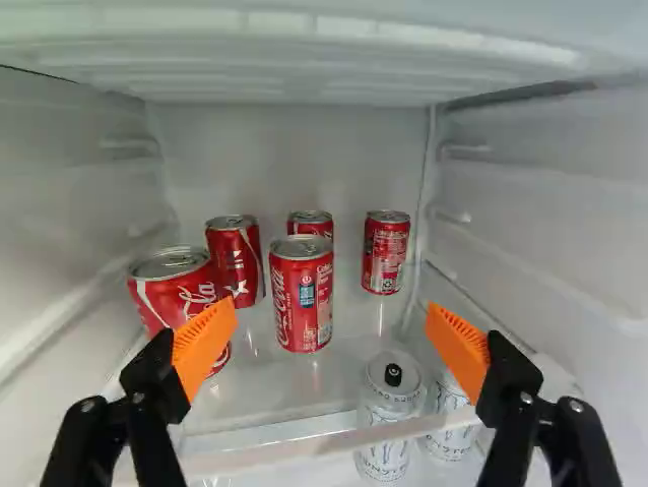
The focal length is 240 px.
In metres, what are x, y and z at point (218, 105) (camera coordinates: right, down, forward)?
(-0.127, -0.168, 0.307)

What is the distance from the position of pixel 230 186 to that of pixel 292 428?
1.157 ft

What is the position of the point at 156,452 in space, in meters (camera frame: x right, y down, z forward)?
(-0.058, 0.072, 0.081)

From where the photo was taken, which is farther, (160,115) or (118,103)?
(160,115)

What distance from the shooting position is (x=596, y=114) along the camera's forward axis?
0.548 ft

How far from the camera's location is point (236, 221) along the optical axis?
0.921 feet

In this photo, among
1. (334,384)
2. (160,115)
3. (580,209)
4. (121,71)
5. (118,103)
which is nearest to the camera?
(121,71)

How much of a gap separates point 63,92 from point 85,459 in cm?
23.9

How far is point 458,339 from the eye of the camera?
5.23 inches

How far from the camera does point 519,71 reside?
0.14m

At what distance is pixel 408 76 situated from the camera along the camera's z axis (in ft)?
0.56

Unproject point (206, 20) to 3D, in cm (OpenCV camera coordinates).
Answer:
(-4.3, -8.2, 9.2)

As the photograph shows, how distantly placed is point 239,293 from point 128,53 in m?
0.22

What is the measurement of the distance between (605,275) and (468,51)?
0.19 metres

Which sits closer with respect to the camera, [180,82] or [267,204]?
[180,82]

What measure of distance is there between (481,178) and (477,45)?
212mm

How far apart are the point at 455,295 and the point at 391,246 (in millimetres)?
131

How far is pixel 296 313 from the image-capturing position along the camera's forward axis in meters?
0.21

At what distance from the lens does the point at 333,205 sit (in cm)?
36.7

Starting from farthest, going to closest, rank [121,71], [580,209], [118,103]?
1. [118,103]
2. [580,209]
3. [121,71]

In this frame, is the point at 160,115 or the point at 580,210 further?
the point at 160,115

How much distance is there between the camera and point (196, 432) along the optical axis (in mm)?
326

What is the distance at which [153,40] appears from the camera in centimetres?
10.8
